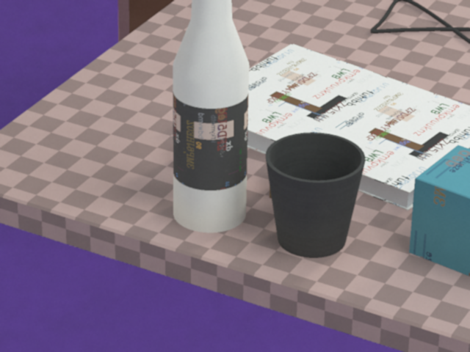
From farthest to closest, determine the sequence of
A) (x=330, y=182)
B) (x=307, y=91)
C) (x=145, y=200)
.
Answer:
1. (x=307, y=91)
2. (x=145, y=200)
3. (x=330, y=182)

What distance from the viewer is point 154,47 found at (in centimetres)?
174.3

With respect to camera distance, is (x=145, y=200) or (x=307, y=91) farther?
(x=307, y=91)

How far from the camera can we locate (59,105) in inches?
64.54

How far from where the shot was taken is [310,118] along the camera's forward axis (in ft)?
5.21

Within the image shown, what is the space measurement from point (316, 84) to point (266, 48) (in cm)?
11.8

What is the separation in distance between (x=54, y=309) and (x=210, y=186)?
5.059 ft

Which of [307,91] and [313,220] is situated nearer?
[313,220]

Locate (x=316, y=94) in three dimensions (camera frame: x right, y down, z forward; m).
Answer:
(0.073, -0.074, 1.627)

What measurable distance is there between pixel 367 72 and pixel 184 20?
22.3cm

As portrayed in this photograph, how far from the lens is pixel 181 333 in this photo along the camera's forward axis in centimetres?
288.8

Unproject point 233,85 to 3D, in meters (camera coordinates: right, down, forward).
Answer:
(-0.001, -0.070, 1.395)

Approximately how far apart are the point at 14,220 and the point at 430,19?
52.1 centimetres

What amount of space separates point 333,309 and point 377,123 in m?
0.25

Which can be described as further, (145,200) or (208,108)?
(145,200)

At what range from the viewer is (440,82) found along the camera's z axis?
66.49 inches

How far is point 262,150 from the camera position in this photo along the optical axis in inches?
61.83

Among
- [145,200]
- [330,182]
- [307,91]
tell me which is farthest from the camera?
[307,91]

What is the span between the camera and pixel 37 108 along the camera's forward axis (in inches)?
64.28

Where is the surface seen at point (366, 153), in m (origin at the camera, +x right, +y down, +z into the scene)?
(0.113, -0.019, 1.536)

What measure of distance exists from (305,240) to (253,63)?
13.41 inches

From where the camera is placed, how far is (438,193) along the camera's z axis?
4.568ft

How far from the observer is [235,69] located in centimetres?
139.3
